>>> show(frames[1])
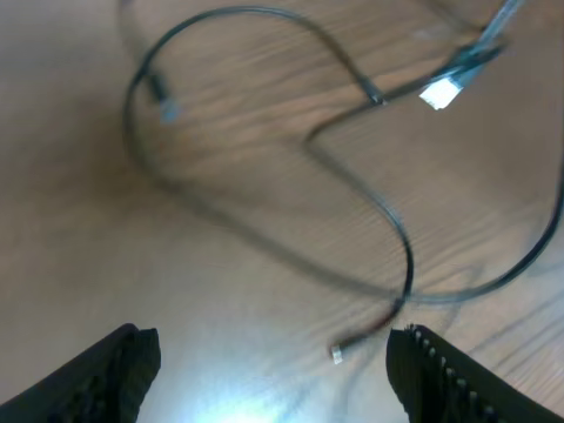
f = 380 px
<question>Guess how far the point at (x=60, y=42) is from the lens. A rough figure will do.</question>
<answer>Approximately 12 inches</answer>
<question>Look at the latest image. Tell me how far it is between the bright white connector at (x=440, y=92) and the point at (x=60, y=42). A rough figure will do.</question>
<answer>Approximately 14 inches</answer>
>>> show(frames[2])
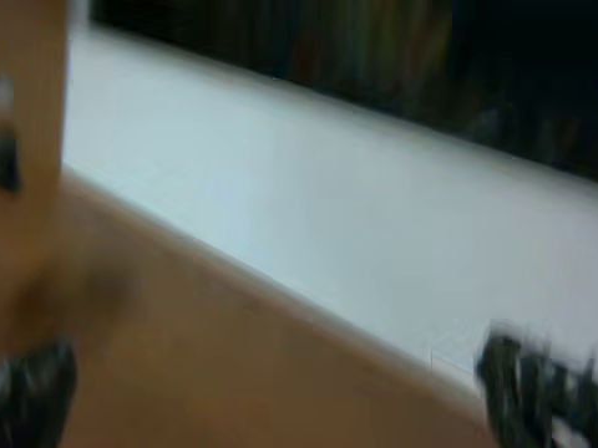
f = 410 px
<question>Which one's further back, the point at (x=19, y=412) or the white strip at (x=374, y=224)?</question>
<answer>The white strip at (x=374, y=224)</answer>
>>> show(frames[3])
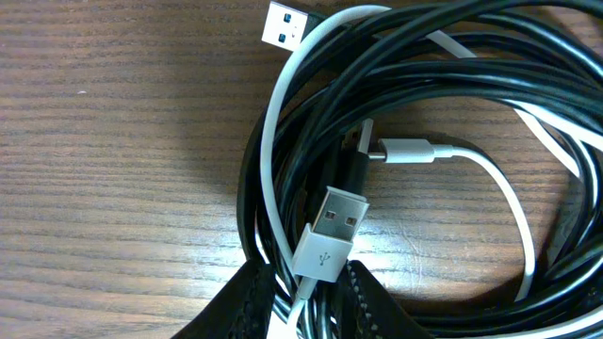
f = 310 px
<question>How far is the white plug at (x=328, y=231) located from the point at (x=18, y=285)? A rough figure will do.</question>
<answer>Approximately 6 inches</answer>
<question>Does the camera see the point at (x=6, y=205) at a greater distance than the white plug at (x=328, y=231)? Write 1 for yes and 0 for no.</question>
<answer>1</answer>
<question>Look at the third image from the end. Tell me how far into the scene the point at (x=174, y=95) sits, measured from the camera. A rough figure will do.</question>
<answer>Approximately 12 inches</answer>
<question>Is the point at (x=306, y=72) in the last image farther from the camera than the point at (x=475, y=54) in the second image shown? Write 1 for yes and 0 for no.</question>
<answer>0</answer>
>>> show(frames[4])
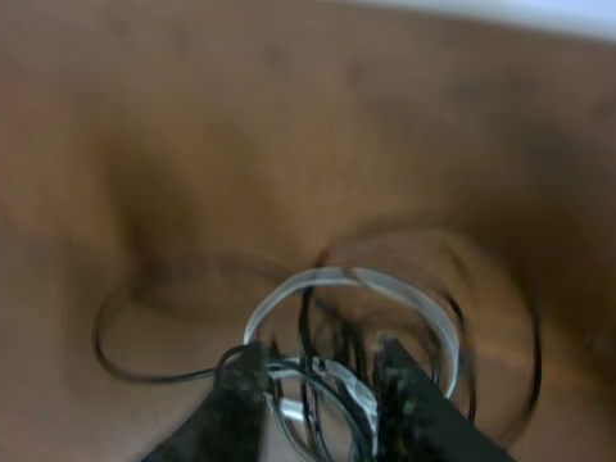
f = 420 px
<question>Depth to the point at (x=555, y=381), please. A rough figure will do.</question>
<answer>Approximately 13 inches</answer>
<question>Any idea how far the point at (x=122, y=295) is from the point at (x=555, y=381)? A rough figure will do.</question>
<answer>Approximately 15 inches</answer>
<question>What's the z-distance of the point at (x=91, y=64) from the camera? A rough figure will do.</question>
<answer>Approximately 18 inches</answer>
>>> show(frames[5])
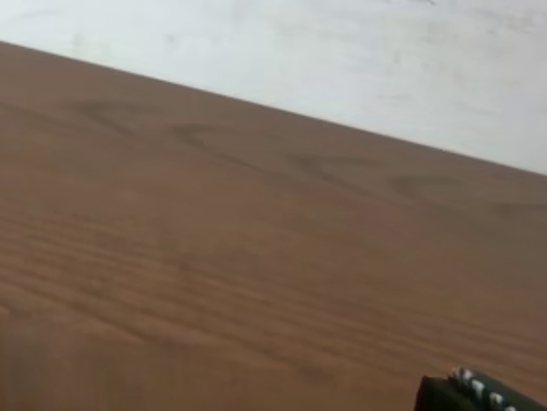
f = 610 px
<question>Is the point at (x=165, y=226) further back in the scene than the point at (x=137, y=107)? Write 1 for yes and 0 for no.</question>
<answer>0</answer>
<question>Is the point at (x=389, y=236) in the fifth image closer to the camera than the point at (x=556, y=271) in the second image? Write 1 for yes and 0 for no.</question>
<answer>1</answer>
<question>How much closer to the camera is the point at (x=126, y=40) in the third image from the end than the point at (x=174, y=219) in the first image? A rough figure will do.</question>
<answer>7 inches</answer>
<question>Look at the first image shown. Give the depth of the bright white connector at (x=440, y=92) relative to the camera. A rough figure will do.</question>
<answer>Approximately 15 inches</answer>
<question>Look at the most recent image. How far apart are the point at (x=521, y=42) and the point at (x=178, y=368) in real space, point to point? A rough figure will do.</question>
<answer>Approximately 20 inches</answer>
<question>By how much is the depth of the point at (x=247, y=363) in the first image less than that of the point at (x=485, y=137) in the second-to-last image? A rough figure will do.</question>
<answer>4 inches</answer>
